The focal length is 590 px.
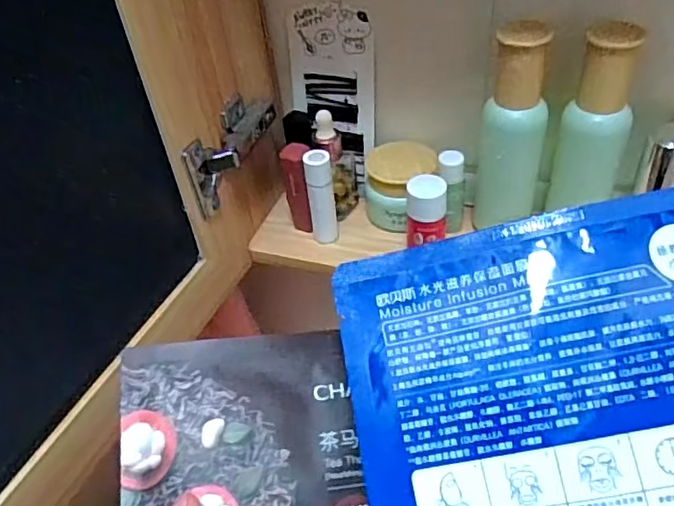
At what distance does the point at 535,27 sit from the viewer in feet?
1.272

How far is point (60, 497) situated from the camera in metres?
0.363

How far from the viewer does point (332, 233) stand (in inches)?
19.81

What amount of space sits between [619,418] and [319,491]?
0.395ft

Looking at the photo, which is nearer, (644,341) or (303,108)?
(644,341)

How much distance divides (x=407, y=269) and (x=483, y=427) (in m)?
0.065

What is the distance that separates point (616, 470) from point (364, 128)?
0.370 m

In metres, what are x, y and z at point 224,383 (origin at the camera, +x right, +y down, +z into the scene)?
(-0.049, 0.057, 0.258)

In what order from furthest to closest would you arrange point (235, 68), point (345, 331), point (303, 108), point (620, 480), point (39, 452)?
point (303, 108) → point (235, 68) → point (39, 452) → point (345, 331) → point (620, 480)

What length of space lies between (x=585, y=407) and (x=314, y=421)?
0.113 meters

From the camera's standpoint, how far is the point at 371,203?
50.7cm

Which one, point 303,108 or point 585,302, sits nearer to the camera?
point 585,302

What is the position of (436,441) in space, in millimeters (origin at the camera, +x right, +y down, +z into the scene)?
(35, 67, 208)

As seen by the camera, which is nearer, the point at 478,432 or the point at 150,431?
the point at 478,432

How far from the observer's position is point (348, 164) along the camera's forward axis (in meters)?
0.514

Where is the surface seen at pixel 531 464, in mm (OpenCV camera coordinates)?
(66, 72, 199)

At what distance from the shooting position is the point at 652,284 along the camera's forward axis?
0.208 metres

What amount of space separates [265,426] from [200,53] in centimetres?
26.8

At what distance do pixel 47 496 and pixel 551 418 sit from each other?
304 millimetres

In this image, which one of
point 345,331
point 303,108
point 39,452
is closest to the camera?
point 345,331

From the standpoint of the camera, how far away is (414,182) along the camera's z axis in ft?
1.441

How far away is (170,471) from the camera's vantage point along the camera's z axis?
24.0cm

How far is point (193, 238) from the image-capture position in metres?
0.444
